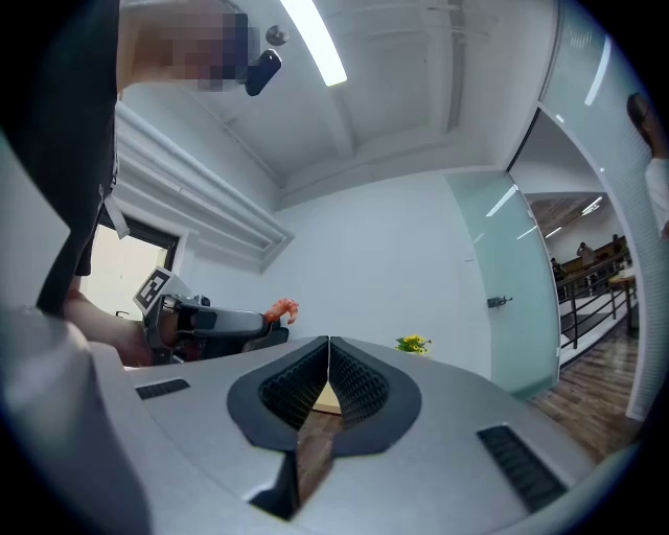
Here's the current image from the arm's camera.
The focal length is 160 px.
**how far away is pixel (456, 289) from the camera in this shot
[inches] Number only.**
46.3

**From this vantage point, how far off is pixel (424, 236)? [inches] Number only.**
54.8

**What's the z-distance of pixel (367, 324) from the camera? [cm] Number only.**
138.5

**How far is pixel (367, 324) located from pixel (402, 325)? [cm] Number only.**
32.0

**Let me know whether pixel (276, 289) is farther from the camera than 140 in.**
No.

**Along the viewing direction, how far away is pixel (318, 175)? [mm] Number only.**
2258

